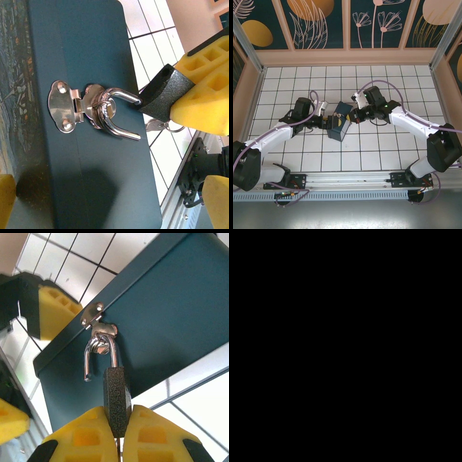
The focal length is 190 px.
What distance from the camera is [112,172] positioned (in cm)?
9.6

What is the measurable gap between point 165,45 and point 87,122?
0.489m

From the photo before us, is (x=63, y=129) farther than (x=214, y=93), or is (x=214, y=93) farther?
(x=214, y=93)

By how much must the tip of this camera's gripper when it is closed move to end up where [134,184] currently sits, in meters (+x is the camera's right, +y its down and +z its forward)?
(0.014, 0.005, 0.014)

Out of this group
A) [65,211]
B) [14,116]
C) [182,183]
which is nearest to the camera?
[65,211]

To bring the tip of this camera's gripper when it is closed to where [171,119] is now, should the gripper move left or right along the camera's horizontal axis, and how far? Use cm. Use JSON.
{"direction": "right", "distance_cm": 3.9}

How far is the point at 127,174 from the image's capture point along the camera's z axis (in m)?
0.105

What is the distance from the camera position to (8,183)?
0.085m

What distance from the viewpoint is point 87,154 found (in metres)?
0.087

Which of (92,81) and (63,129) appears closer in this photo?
(63,129)

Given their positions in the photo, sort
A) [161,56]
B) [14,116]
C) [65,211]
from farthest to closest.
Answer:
[161,56]
[14,116]
[65,211]

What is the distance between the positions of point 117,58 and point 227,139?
29.77 inches

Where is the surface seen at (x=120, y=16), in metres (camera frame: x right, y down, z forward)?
(0.004, -0.068, 0.131)

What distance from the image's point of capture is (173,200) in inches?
15.14

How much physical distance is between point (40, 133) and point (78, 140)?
0.018 meters

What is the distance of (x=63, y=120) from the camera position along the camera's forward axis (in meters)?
0.079

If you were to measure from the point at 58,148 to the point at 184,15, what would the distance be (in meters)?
0.700

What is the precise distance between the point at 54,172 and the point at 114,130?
3.7cm

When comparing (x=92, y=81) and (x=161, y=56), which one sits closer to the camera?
(x=92, y=81)

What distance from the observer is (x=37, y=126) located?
0.075 metres

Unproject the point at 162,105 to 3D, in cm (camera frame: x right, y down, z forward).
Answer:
(2.8, -0.5, 11.2)

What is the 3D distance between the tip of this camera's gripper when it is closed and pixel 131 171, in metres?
0.019

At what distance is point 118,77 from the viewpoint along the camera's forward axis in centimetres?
11.6

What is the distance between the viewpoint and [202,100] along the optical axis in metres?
0.106

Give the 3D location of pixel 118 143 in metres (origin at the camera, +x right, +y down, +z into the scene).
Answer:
(0.002, 0.016, 0.104)

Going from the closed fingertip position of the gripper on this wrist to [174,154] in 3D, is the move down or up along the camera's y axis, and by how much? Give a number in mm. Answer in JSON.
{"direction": "down", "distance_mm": 56}

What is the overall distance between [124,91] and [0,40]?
0.076 metres
